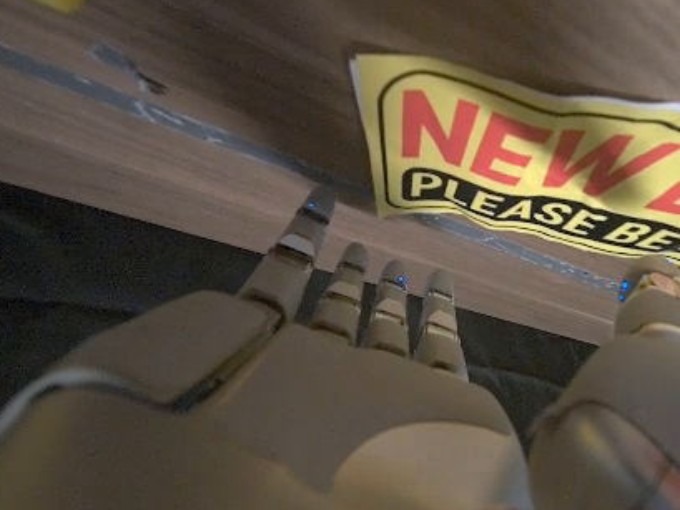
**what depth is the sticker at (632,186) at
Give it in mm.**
roughly 111mm

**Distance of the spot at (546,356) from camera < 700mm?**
yes

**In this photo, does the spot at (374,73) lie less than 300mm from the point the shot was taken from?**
yes

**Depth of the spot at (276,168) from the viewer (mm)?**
roughly 196mm

